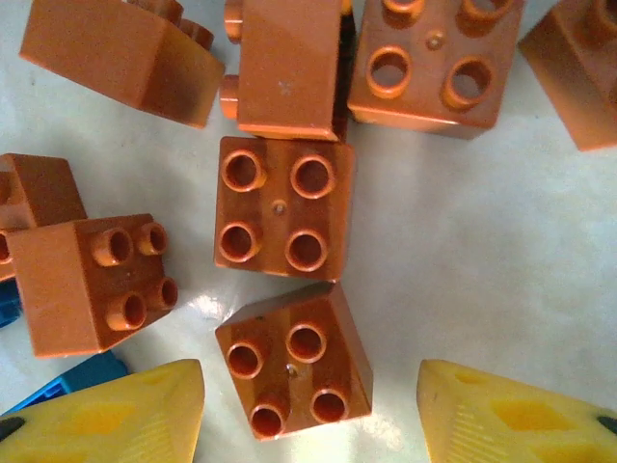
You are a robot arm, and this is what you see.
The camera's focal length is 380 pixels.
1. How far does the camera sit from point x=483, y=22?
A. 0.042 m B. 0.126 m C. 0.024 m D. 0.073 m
D. 0.073 m
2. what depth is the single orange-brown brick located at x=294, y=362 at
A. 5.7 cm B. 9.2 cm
B. 9.2 cm
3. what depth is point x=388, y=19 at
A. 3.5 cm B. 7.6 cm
B. 7.6 cm
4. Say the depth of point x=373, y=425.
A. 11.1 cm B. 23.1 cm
A. 11.1 cm
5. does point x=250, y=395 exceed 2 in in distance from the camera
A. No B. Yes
B. Yes
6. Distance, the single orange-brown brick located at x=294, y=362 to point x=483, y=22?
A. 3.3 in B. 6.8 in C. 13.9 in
A. 3.3 in
